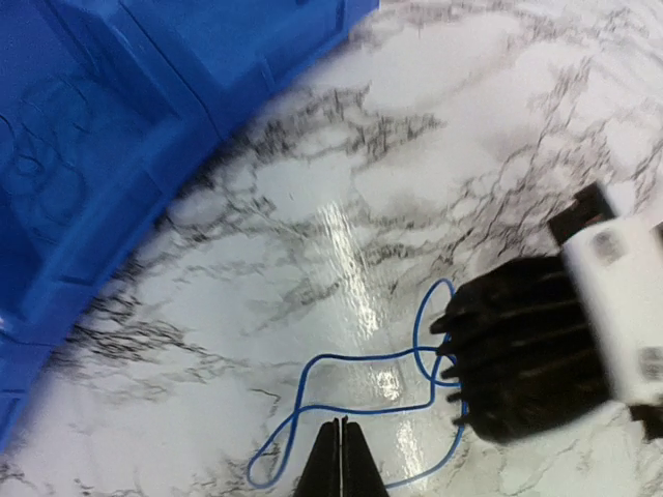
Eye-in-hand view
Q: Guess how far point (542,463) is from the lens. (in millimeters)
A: 155 millimeters
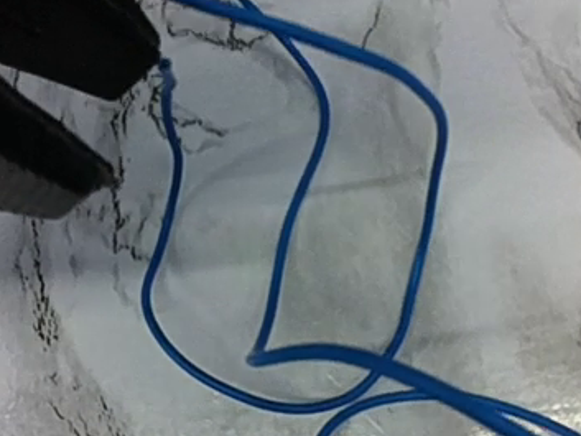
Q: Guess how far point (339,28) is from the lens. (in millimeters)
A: 128 millimeters
